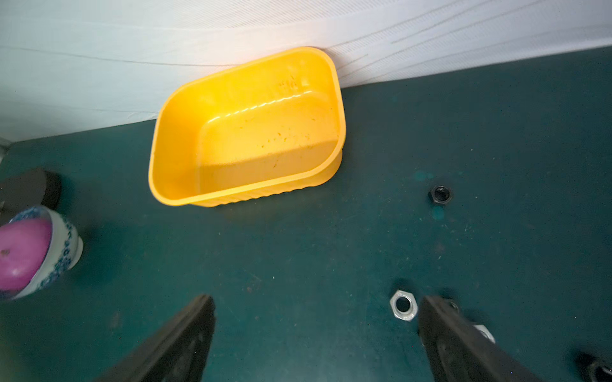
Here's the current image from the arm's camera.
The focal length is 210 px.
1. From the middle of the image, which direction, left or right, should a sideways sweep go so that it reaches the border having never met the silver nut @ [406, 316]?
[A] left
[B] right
A
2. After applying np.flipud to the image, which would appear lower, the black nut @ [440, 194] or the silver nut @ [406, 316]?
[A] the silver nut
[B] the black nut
B
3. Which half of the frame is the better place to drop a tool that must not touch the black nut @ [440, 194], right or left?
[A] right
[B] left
B
